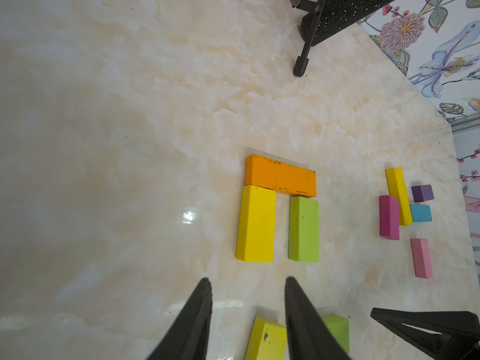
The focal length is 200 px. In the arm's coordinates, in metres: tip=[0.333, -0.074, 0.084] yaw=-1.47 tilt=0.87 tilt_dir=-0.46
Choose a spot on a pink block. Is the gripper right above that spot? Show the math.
Pink block: at (421, 258)
Spot straight below the gripper: (197, 265)
Gap right in the image ≈ 0.387 m
Gap up in the image ≈ -0.021 m (measured in the arm's xy plane; from this camera angle, the point appears above the landing spot)
Image right, in the arm's axes = (cos(yaw), sin(yaw)) = (cos(-1.47), sin(-1.47)) = (0.101, -0.995)
Image up, in the arm's axes = (-sin(yaw), cos(yaw)) = (0.995, 0.101)
Move = gap right * image right + gap up * image up = 0.387 * (0.101, -0.995) + (-0.021) * (0.995, 0.101) = (0.018, -0.387) m
Target = tip + move = (0.333, -0.074) + (0.018, -0.387) = (0.351, -0.461) m
Length of the move = sqrt(0.018^2 + (-0.387)^2) = 0.387 m
Lined up (within 0.02 m)? 0.387 >= 0.02, so no
